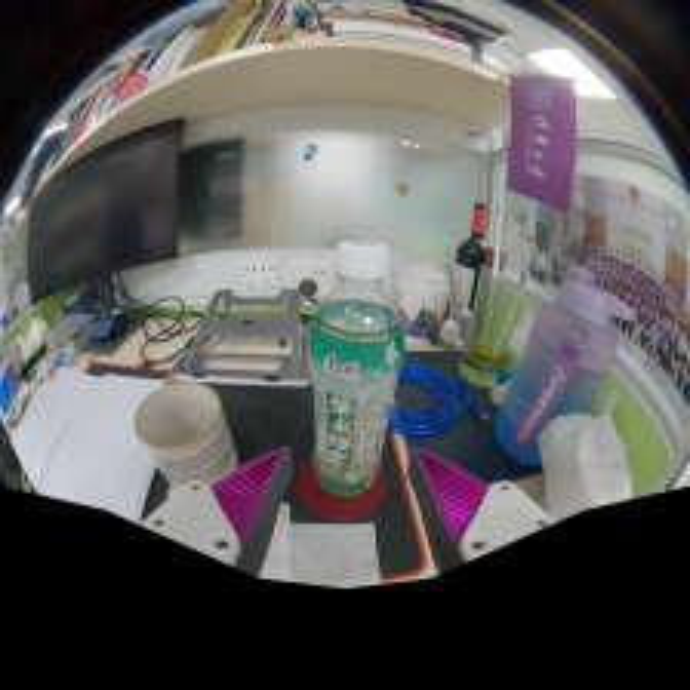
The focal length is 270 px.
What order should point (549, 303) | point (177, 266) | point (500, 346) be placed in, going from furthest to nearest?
point (177, 266)
point (500, 346)
point (549, 303)

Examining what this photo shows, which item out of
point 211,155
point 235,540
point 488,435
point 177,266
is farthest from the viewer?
point 177,266

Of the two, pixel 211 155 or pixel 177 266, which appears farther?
pixel 177 266

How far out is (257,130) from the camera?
0.392 m

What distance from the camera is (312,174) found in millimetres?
458

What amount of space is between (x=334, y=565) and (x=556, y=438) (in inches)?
8.82

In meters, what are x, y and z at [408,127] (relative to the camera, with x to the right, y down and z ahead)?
(0.123, -0.428, 0.391)

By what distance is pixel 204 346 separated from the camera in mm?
439

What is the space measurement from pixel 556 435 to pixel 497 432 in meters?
0.117

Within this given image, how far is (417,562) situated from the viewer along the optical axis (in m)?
0.165

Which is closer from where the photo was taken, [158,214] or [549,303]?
[549,303]

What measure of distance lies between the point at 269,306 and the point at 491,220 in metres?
0.496

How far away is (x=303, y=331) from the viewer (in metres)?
0.497

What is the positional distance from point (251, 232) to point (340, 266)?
0.467m

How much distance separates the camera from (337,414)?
16.8 centimetres

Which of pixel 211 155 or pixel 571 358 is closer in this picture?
pixel 571 358

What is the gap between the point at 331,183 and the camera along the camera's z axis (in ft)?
1.538

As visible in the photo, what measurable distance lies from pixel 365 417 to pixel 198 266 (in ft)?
1.717

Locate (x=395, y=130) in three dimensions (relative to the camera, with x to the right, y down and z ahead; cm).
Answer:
(9.9, -42.1, 39.9)

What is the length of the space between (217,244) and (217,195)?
0.114 metres

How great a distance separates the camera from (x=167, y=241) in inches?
16.97

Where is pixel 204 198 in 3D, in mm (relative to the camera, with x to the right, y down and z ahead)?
(-307, -316, 463)

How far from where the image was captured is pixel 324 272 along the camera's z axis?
1.715ft
